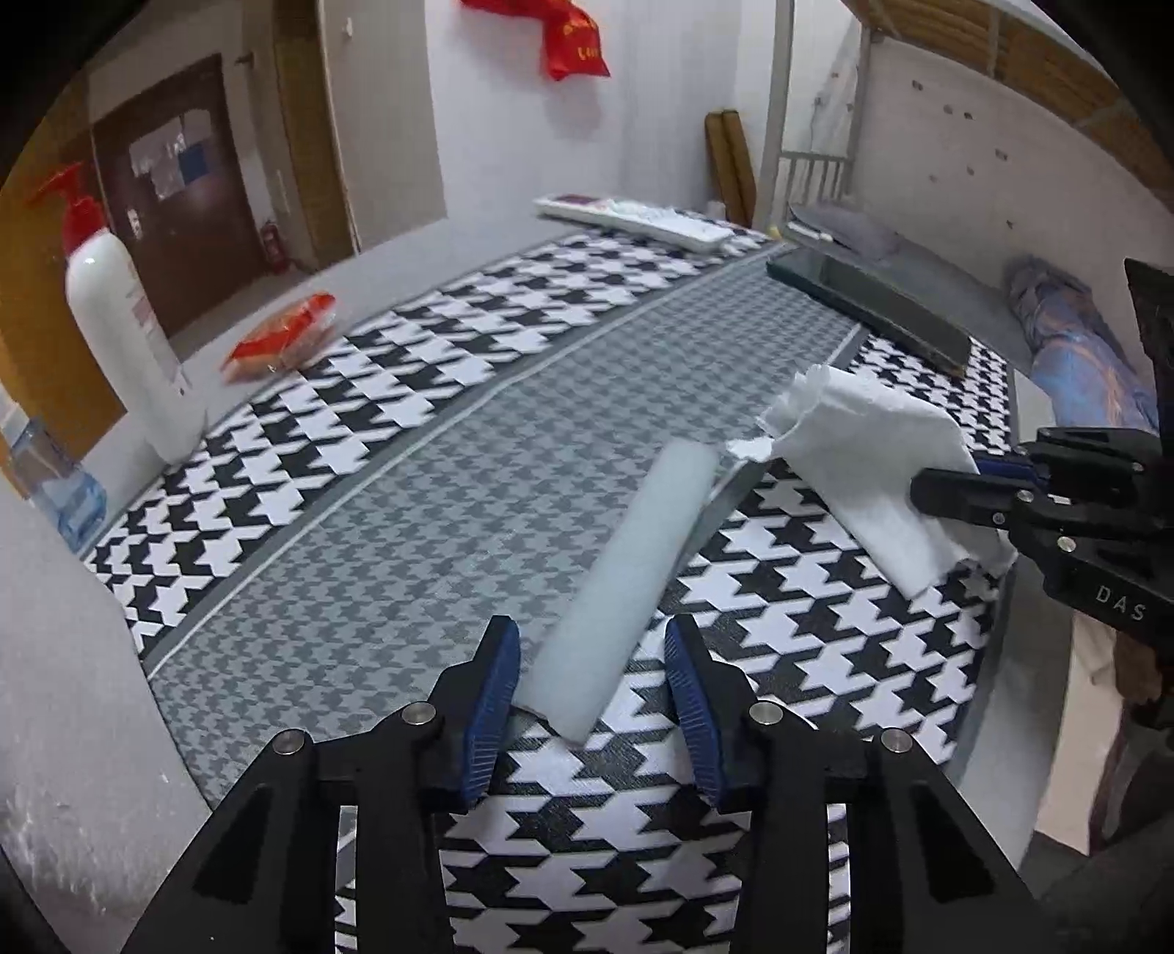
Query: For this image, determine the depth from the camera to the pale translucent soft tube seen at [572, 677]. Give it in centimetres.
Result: The pale translucent soft tube seen at [572, 677] sits about 11.3 cm away.
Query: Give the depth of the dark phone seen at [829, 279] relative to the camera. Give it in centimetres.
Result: It's about 26.5 cm away.
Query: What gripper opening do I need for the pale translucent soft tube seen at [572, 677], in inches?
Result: 0.9 in wide.
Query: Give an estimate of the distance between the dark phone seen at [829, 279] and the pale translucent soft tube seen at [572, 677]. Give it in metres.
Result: About 0.316 m apart.
